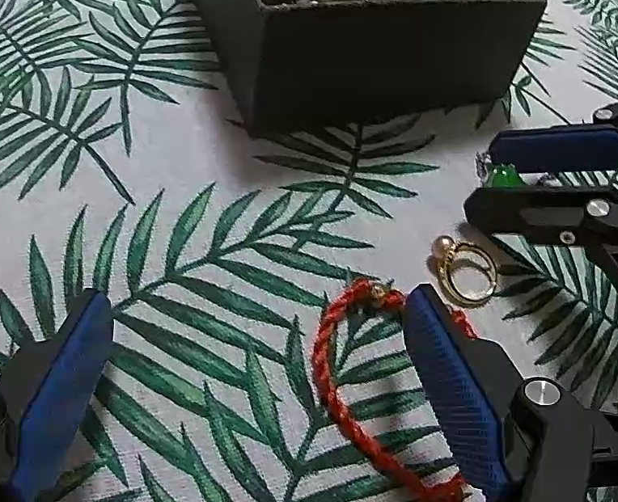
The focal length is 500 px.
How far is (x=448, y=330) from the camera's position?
0.100m

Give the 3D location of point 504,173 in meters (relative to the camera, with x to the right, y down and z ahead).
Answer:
(0.073, -0.027, 0.175)

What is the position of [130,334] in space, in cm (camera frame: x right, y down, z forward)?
(-5.0, 2.5, 13.4)

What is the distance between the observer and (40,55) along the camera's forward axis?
0.192 m

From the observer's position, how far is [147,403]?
125 millimetres

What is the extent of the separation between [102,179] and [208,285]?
56 millimetres

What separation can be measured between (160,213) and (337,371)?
7.6 cm

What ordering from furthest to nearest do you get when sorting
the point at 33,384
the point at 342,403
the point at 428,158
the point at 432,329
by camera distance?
1. the point at 428,158
2. the point at 342,403
3. the point at 432,329
4. the point at 33,384

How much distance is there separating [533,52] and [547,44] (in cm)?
2.2

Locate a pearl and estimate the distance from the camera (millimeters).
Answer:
(467, 275), 162 millimeters

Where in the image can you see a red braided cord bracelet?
(341, 392)

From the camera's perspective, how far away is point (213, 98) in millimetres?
191

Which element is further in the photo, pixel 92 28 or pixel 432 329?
pixel 92 28

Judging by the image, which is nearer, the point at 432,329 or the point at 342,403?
the point at 432,329

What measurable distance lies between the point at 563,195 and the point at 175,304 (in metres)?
0.123

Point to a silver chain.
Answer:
(484,166)

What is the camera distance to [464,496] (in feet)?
0.398

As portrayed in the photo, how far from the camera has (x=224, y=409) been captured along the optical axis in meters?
0.127

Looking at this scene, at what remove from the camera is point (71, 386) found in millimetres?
88

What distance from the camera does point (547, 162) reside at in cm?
16.9

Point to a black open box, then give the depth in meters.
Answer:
[366, 52], 0.161 meters
